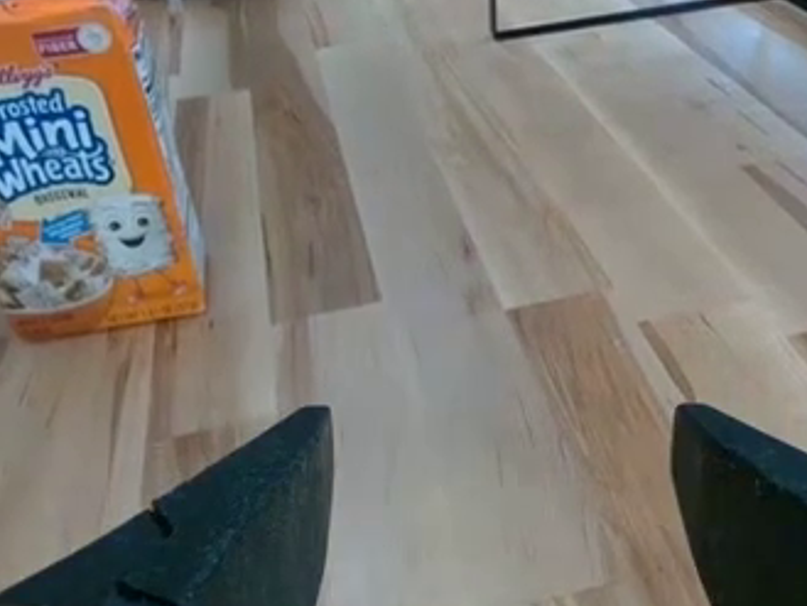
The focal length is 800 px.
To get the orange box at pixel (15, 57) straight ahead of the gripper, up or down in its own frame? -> Up
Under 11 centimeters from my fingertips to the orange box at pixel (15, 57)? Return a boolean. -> False
